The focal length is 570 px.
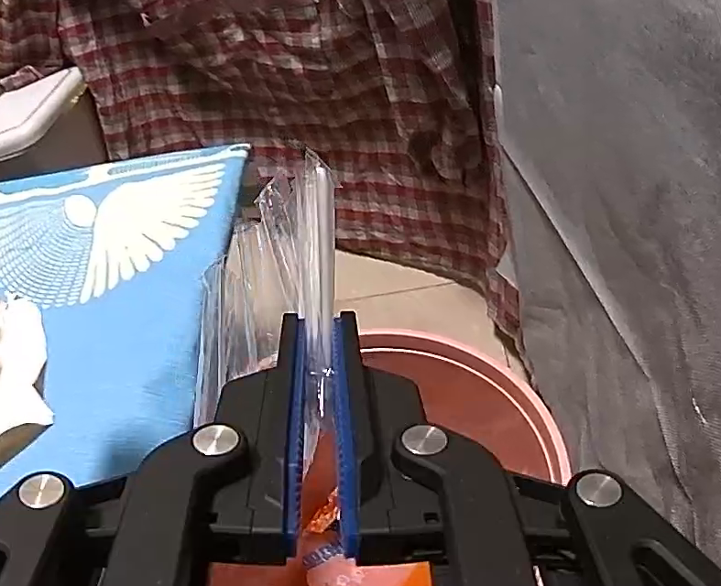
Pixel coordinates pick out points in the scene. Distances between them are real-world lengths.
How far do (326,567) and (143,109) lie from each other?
0.745 metres

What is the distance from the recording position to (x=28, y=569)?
5.4 centimetres

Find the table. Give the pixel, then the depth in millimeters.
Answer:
(151,327), 376 millimeters

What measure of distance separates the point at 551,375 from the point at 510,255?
0.140 m

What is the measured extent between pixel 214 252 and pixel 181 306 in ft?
0.194

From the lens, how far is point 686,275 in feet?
0.606

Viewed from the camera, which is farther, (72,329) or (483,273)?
(483,273)

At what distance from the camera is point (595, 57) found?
0.745 feet

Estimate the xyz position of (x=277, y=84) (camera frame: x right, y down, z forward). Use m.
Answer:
(-0.110, -0.275, 0.705)

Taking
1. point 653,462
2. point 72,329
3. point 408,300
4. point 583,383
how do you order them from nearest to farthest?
1. point 653,462
2. point 583,383
3. point 72,329
4. point 408,300

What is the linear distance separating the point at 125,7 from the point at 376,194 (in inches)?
19.07

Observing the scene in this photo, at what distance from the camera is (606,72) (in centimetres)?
21.9

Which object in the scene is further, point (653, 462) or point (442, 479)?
point (653, 462)

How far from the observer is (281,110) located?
0.757m

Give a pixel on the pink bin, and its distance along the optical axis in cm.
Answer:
(538, 419), 33.1 cm

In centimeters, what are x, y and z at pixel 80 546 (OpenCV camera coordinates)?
(-3.8, 3.8, 6.7)

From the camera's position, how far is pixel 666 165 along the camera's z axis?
18.4 cm

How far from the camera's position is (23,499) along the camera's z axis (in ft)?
0.211

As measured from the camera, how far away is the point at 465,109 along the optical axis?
0.504 metres
